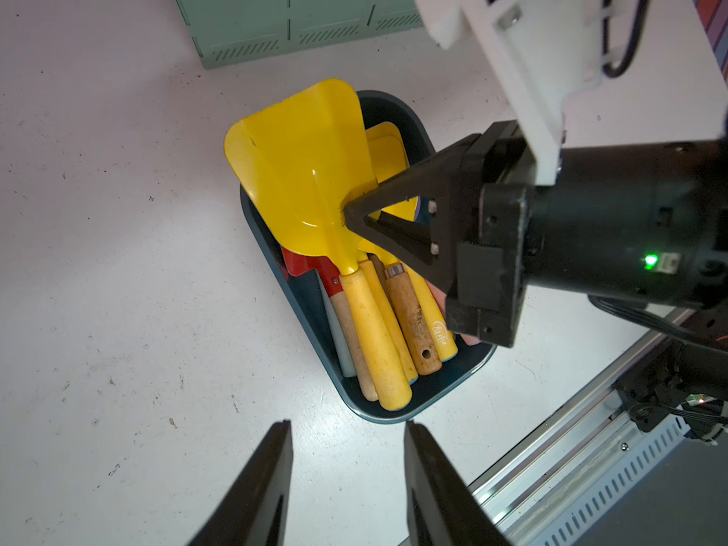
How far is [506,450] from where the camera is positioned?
0.361 m

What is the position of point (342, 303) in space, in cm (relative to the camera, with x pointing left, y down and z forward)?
(2.0, 2.4, 26.4)

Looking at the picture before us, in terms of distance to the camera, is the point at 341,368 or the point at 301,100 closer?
the point at 301,100

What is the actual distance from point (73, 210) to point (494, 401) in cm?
45.5

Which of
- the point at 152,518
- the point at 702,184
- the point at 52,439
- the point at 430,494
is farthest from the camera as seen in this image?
the point at 152,518

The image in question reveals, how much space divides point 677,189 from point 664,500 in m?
0.508

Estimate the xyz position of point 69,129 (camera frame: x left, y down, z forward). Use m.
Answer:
(0.258, -0.117, 0.248)

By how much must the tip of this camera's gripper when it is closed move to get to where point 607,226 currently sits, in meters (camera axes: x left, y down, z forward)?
(-0.093, -0.065, 0.019)

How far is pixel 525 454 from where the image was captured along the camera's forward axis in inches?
14.44

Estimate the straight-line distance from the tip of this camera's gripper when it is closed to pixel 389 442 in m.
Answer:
0.260

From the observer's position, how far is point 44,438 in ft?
0.813

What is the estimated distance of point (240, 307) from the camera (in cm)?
28.6

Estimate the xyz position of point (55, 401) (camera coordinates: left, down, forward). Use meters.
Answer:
(0.269, 0.105, 0.249)

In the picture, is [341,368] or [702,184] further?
[341,368]

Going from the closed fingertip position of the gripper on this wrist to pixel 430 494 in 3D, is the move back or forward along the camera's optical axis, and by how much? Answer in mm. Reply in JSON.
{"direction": "back", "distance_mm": 26}

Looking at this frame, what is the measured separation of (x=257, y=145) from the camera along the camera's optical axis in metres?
0.165

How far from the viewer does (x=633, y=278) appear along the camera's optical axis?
0.118m

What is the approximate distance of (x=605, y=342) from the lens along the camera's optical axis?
1.296 ft

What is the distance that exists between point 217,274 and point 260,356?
8.5cm

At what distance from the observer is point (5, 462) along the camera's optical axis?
24.1 cm

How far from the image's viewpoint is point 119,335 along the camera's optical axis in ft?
0.855

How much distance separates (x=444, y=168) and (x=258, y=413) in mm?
271

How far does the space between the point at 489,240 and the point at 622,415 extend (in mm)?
436

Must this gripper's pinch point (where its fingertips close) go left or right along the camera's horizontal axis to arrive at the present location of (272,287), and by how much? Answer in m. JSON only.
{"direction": "left", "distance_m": 0.084}

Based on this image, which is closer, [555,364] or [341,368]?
[341,368]

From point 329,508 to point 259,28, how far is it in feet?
1.397

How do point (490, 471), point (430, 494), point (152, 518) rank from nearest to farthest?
1. point (430, 494)
2. point (152, 518)
3. point (490, 471)
